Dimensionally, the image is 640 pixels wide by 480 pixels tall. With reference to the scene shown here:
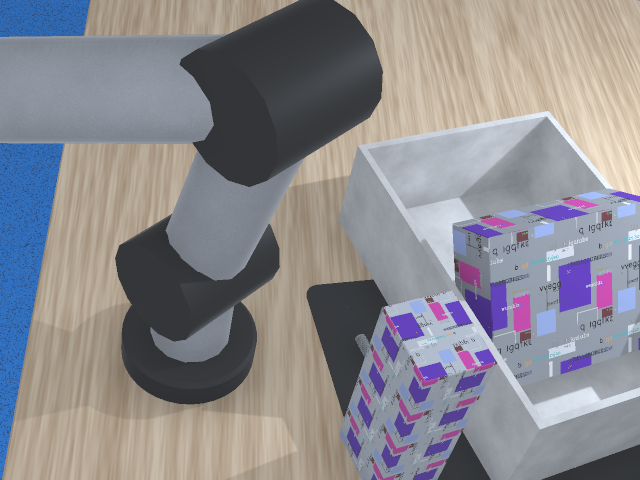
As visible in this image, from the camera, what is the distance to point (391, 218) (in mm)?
1059

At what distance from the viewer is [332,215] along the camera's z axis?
3.900 ft

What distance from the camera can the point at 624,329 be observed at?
1.056 m

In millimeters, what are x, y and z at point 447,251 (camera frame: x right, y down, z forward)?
(151, 14, 1175)

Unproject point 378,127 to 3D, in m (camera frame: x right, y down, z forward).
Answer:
(0.077, -0.149, 1.313)

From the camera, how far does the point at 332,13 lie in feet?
2.326

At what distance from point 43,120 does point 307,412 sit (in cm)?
42.5

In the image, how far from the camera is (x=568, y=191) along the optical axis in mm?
1181

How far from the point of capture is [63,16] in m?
2.415

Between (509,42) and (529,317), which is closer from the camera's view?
(529,317)

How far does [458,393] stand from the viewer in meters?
0.832

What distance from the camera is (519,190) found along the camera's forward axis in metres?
1.270

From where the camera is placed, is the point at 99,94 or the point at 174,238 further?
the point at 174,238

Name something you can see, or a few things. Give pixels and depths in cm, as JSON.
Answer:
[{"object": "box", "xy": [555, 281], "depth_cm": 100.0}]

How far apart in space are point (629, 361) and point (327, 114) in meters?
0.581

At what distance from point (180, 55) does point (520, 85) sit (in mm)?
835

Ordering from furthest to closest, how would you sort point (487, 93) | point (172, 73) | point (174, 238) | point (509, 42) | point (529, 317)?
point (509, 42), point (487, 93), point (529, 317), point (174, 238), point (172, 73)

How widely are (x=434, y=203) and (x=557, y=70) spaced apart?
1.255 feet
